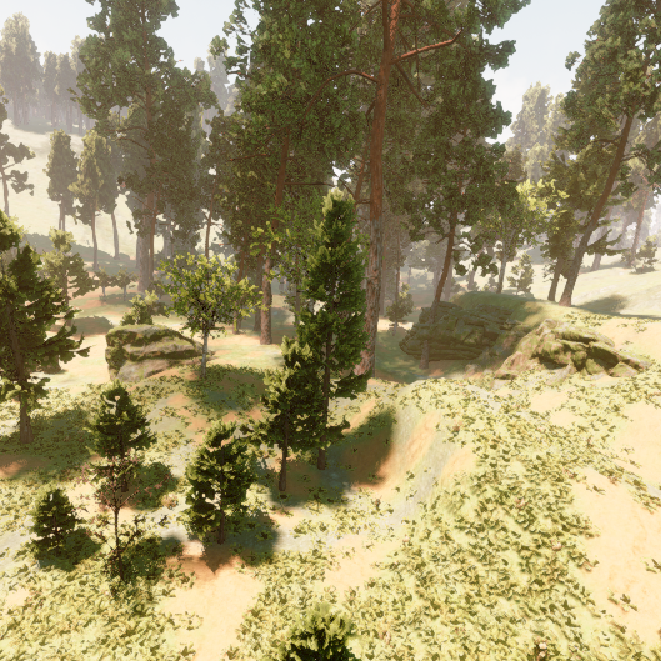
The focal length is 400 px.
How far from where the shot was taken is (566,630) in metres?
12.7

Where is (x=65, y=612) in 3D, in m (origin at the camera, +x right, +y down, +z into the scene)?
(-9.86, 10.53, 13.99)

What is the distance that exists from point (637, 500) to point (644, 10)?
3868cm

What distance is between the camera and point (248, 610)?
48.5ft

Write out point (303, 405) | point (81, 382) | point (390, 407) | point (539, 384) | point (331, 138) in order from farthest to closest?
1. point (81, 382)
2. point (331, 138)
3. point (539, 384)
4. point (390, 407)
5. point (303, 405)

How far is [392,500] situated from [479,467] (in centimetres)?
553

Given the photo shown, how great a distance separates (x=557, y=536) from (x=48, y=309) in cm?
2743

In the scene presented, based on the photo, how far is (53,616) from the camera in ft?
45.4

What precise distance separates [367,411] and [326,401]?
18.9ft

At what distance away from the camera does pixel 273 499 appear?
70.6 feet

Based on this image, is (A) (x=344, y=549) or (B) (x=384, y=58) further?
(B) (x=384, y=58)

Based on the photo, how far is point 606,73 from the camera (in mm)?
34365

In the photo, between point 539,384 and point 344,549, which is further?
point 539,384

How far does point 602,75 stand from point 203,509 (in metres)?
43.1

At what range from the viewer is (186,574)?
16021 millimetres

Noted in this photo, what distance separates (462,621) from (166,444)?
19.0 m

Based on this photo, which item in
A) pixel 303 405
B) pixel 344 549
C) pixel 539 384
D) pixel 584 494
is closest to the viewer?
pixel 584 494

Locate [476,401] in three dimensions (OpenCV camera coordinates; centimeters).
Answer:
(809, 403, 2225)

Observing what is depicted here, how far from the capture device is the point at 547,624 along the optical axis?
43.1 feet

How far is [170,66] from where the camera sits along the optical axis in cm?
5842

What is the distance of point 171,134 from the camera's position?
59.6 m

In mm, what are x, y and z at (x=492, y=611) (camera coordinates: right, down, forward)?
(5785, 10066, 13891)

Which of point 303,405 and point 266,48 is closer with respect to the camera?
point 303,405
